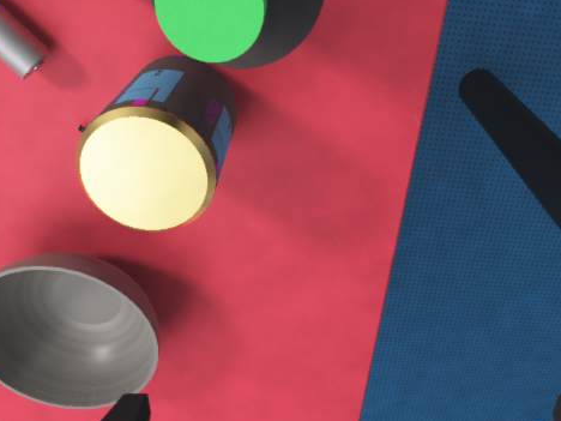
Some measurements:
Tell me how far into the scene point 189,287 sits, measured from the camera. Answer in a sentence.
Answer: The z-distance from the camera to point 189,287 is 46.6 centimeters.
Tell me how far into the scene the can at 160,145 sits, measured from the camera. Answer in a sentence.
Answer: The z-distance from the camera to the can at 160,145 is 28.1 centimeters.
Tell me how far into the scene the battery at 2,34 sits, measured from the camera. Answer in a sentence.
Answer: The z-distance from the camera to the battery at 2,34 is 34.3 centimeters.
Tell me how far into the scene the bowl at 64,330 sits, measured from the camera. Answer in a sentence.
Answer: The z-distance from the camera to the bowl at 64,330 is 48.6 centimeters.
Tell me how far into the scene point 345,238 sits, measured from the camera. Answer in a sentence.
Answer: The z-distance from the camera to point 345,238 is 43.4 centimeters.
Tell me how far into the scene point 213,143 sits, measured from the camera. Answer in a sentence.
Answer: The z-distance from the camera to point 213,143 is 29.7 centimeters.
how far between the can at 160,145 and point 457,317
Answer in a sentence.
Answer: The 3D distance between the can at 160,145 and point 457,317 comes to 151.2 centimeters.
